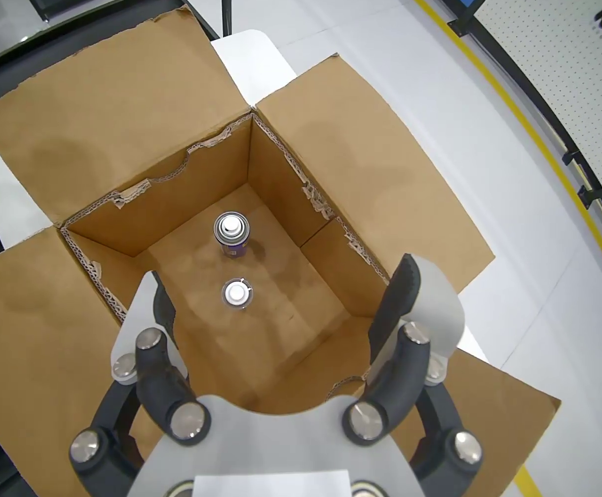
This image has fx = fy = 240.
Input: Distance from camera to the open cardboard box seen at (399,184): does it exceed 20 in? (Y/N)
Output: N.
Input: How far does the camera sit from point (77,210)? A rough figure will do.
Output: About 8 in.
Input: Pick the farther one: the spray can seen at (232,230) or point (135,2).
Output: Point (135,2).
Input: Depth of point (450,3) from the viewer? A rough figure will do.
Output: About 62 in.
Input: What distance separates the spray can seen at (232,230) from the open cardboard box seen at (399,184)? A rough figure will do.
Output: About 8 in.
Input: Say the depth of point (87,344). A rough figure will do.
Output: About 7 in.
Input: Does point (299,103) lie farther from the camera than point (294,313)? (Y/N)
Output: N.
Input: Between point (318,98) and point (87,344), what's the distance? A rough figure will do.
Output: About 13 in.
